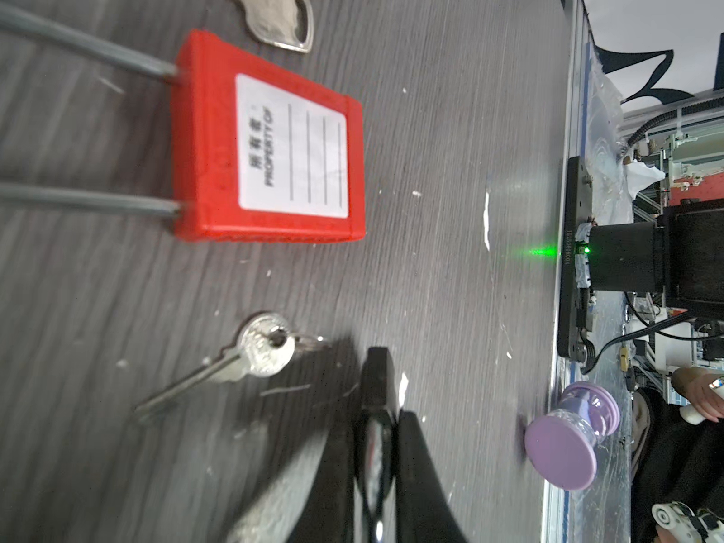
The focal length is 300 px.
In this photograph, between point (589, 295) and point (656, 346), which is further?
point (656, 346)

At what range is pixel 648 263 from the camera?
0.851ft

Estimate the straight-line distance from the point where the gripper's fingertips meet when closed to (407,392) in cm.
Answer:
4.3

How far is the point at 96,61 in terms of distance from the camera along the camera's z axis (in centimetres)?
6.4

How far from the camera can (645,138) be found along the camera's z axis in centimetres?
50.9

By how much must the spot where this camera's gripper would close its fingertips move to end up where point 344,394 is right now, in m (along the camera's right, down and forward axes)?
(-0.009, -0.007, 0.014)

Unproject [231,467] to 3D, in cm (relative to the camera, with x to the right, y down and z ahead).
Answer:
(-3.5, 4.8, 8.4)

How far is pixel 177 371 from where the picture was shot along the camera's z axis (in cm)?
7.5

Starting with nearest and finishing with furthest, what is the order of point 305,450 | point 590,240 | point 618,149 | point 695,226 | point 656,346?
point 305,450, point 695,226, point 590,240, point 618,149, point 656,346

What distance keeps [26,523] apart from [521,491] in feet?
0.87

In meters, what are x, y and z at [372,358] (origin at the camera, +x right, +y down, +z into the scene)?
(0.004, 0.026, 0.099)

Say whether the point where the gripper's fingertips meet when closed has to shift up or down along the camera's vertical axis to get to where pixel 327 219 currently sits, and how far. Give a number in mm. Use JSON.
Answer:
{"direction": "up", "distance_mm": 60}

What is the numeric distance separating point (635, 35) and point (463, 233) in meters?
0.47

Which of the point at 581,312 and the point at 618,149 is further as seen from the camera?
the point at 618,149

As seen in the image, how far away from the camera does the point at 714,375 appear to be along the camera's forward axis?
0.68 metres

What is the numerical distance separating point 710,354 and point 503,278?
0.94 metres

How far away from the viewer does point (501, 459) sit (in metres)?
0.20

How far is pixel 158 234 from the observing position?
0.07m

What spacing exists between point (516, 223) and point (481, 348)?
3.77 inches

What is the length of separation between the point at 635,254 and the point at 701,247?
42 mm

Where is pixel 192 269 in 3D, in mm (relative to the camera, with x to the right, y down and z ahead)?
(-42, -1, 77)

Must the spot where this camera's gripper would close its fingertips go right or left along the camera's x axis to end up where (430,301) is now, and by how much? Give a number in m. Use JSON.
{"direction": "right", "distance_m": 0.031}

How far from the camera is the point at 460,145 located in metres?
0.17

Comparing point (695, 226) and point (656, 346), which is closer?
point (695, 226)

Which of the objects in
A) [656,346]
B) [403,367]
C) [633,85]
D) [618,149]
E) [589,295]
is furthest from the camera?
[656,346]

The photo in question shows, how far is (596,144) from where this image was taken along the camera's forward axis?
398 millimetres

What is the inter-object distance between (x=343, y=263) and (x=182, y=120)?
2.41 inches
